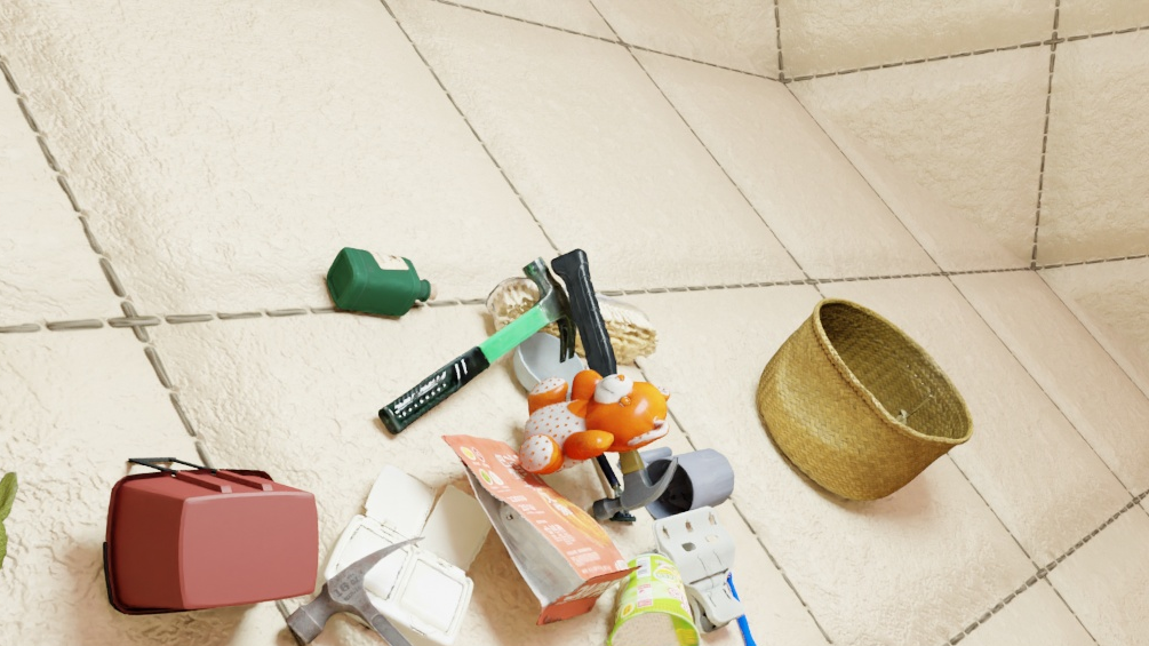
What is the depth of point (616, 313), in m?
1.41
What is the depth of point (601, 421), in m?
1.15
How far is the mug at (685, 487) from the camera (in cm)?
136.9
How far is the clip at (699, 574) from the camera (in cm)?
128.1
